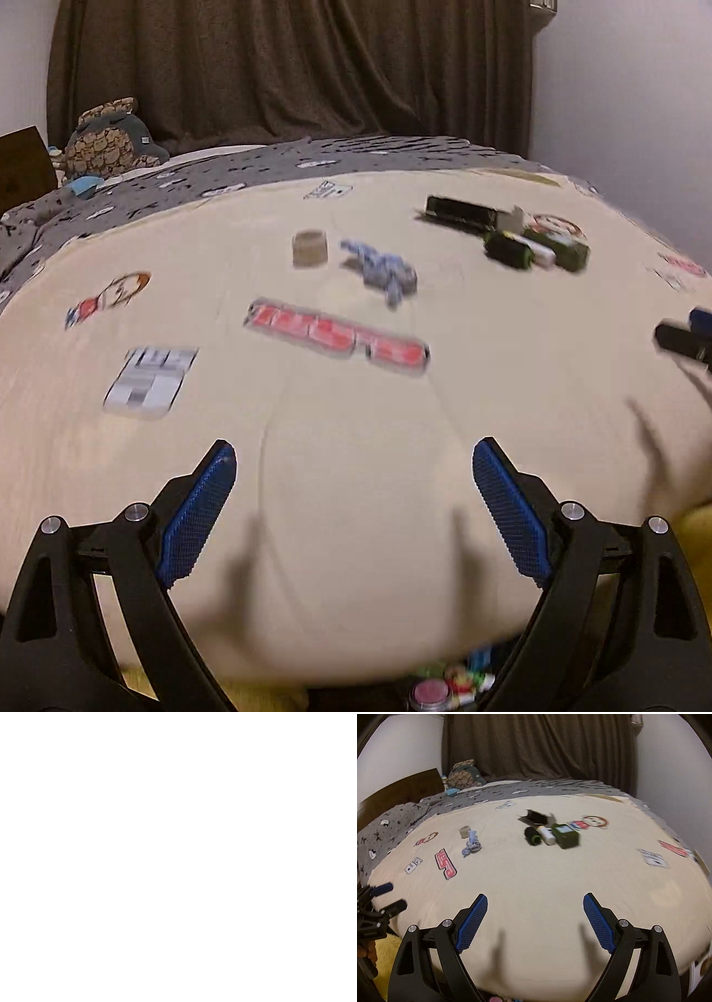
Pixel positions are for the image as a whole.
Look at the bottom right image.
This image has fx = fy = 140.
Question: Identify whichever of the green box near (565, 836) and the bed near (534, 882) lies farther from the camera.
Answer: The green box

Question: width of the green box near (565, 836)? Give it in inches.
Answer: Around 1.9 in

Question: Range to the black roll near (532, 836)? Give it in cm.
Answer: Around 27.5 cm

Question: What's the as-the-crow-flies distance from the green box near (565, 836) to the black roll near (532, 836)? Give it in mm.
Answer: Around 68 mm

